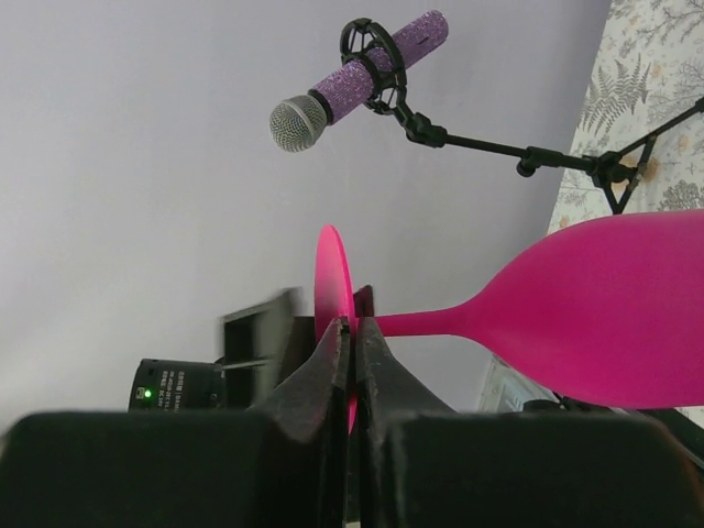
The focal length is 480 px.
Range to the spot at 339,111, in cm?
Roughly 46.5 centimetres.
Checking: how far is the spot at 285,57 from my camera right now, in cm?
Roughly 64.9 centimetres.
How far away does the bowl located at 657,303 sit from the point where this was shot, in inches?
Roughly 6.2 inches.
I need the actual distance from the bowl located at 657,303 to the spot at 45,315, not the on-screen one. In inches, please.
Roughly 30.8 inches.
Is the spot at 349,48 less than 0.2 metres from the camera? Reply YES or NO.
NO.
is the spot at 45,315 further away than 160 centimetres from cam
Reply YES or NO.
NO.
